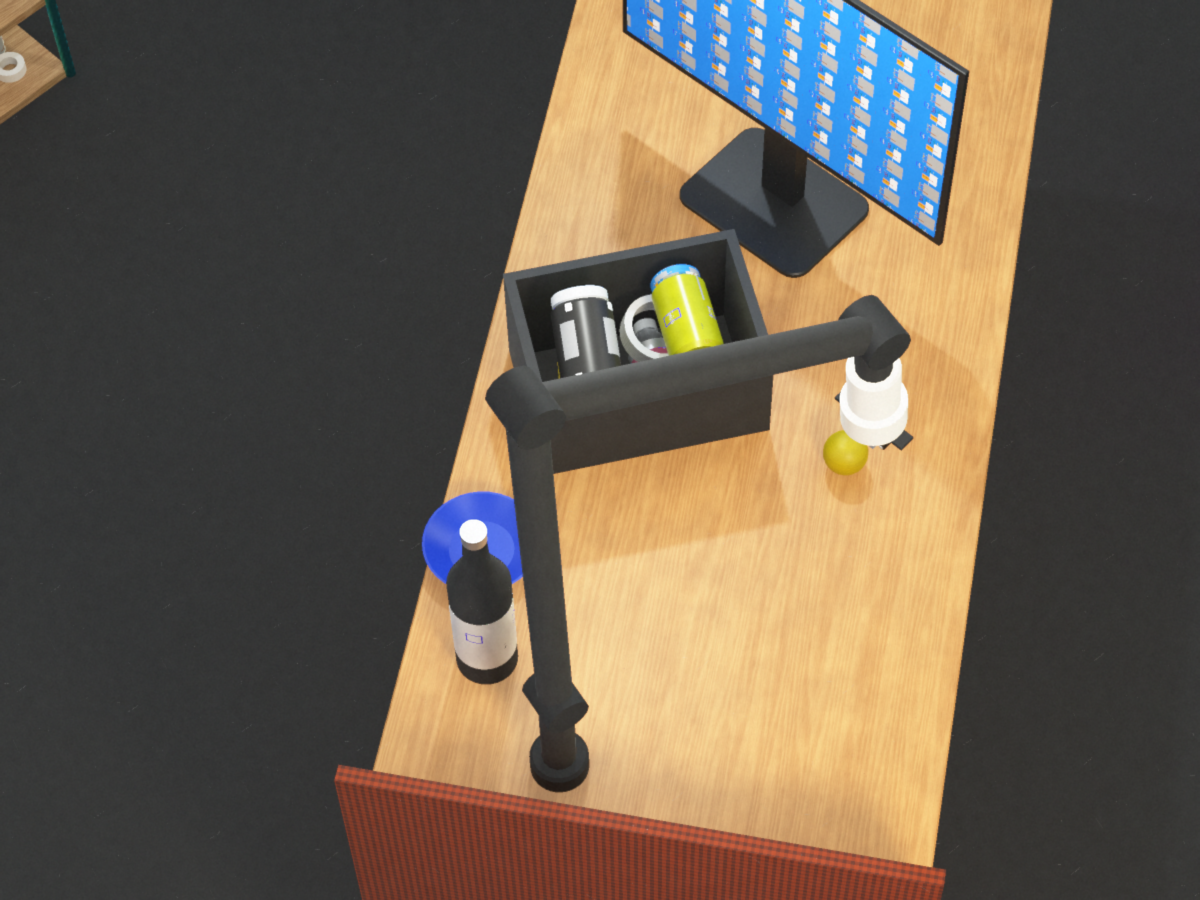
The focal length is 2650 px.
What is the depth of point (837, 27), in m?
3.209
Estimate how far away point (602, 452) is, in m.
3.357
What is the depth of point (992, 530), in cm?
432.3
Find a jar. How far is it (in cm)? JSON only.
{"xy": [684, 310], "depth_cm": 330.2}
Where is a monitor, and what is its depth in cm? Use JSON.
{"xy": [817, 109], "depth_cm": 336.0}
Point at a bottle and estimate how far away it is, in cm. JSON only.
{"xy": [481, 610], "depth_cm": 305.8}
